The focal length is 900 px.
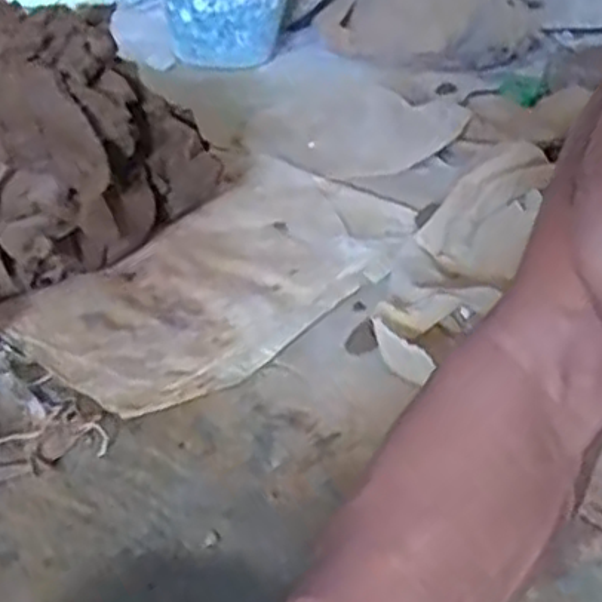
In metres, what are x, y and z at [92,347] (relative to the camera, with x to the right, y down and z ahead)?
(-0.174, 0.039, 0.754)

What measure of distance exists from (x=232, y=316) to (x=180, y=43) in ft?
2.626

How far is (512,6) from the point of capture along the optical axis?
148.7cm

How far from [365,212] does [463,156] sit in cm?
16.8

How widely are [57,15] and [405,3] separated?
82.6 cm

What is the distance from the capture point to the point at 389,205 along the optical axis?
100.1cm

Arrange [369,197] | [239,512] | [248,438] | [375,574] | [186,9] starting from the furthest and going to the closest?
[186,9], [369,197], [248,438], [239,512], [375,574]

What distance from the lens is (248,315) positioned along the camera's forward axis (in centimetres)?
81.3

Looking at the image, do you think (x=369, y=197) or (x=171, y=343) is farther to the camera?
(x=369, y=197)

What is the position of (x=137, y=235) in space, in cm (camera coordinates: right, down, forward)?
(-15.7, -6.3, 86.5)

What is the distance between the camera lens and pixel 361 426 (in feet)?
2.260

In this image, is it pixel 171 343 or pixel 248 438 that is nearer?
pixel 248 438

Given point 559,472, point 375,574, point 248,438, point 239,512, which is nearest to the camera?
point 375,574

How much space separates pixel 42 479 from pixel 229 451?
0.435 feet

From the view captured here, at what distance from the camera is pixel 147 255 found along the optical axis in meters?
0.895

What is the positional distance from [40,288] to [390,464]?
1.741 ft

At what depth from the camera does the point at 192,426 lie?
684mm

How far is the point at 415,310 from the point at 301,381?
11.0 cm

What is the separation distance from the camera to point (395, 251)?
0.893m

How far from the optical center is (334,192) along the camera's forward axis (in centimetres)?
100.2

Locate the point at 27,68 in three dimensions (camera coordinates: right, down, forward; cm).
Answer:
(-23.3, -19.8, 76.7)

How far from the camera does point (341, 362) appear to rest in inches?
30.01

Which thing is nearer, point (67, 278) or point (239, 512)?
point (239, 512)
